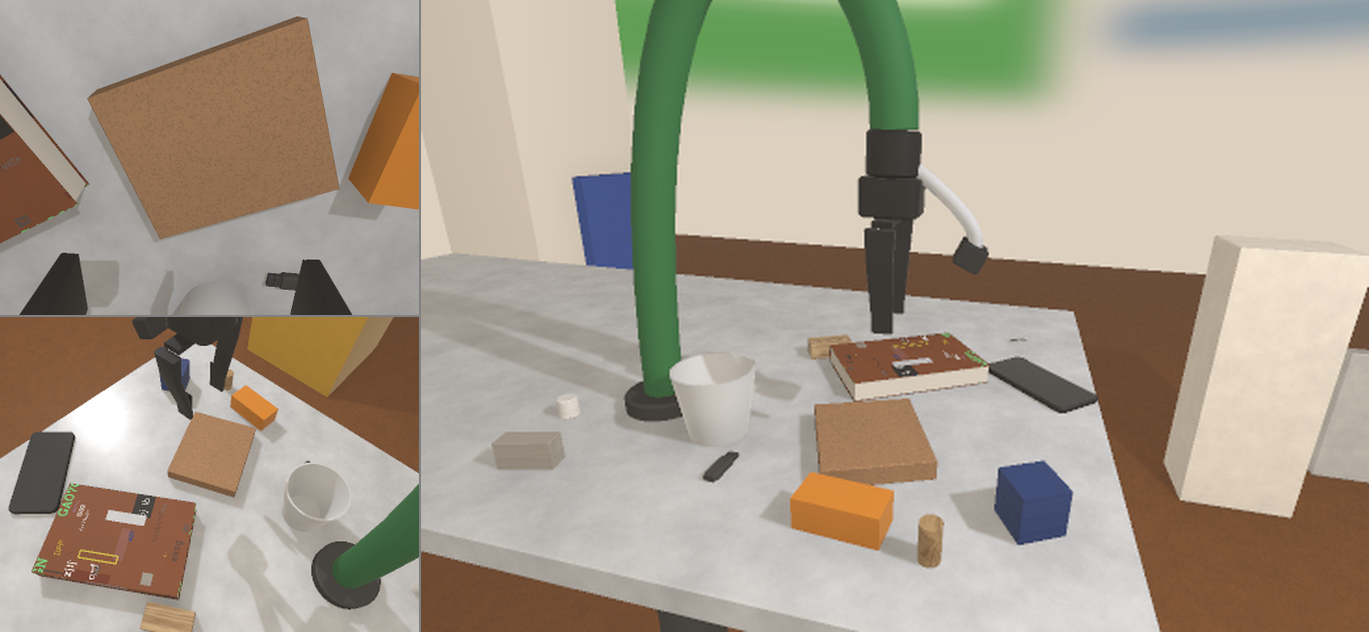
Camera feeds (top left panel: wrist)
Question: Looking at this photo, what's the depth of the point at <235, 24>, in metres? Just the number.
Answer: 0.189

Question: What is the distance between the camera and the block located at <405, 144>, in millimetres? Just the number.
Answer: 194

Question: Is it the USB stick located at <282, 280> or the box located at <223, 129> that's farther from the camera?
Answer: USB stick

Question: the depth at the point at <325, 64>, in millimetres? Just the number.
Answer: 202

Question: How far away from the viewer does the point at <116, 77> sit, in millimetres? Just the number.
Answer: 201

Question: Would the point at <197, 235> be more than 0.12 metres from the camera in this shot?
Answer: yep

